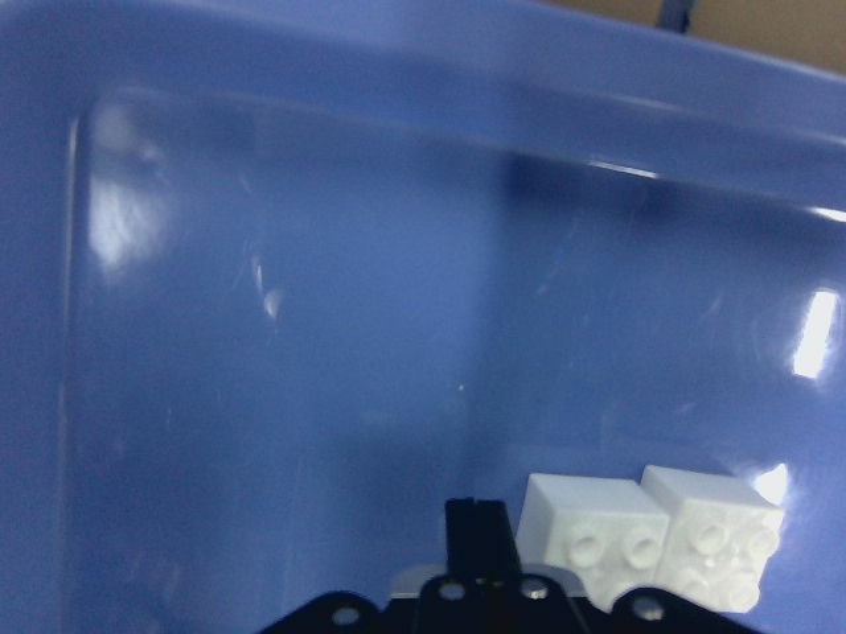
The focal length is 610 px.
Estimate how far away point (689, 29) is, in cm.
14.9
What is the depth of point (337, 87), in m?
0.126
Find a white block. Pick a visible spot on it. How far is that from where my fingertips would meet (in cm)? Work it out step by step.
Where the fingertips would meet: at (474, 539), depth ≈ 16.0 cm
White block: at (595, 527), depth ≈ 15.2 cm
Forward = object depth - fingertip depth = 15.2 - 16.0 = -0.8 cm
Right of the fingertips ≈ 3.0 cm
Down from the fingertips ≈ -0.6 cm
Straight-line distance = √(forward² + right² + down²) = √((-0.8)² + 3.0² + (-0.6)²) = 3.2 cm
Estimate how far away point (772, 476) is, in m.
0.183
